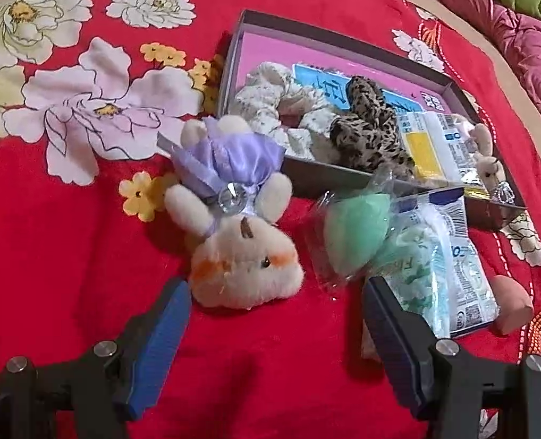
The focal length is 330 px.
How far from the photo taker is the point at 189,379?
0.15 meters

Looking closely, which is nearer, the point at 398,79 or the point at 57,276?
the point at 57,276

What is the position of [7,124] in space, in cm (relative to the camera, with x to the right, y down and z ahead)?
(-18.7, -6.3, 16.9)

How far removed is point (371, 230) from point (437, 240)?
44 millimetres

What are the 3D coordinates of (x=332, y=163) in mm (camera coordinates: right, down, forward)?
(46, -40, 233)

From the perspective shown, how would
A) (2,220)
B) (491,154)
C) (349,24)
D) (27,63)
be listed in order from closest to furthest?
(2,220) < (27,63) < (491,154) < (349,24)

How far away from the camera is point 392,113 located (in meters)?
0.25

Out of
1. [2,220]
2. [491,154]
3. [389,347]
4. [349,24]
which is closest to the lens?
[389,347]

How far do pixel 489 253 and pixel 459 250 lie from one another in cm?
9.6

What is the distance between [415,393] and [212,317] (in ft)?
0.40

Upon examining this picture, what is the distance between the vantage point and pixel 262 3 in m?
0.37

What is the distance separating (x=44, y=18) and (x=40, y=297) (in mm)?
278

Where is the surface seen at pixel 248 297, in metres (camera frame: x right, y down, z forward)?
(-0.011, 0.040, 0.162)

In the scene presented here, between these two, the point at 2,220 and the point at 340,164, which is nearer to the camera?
the point at 2,220

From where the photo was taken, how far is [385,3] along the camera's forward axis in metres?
0.51

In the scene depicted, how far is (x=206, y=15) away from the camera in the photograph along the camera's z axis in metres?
0.32

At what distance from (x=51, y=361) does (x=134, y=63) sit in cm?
23.8

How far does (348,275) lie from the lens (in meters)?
0.20

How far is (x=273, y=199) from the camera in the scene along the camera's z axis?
172mm

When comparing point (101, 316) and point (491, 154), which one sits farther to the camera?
point (491, 154)

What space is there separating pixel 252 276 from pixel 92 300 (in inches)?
3.44

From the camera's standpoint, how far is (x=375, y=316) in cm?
10.1

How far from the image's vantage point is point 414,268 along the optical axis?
177 mm
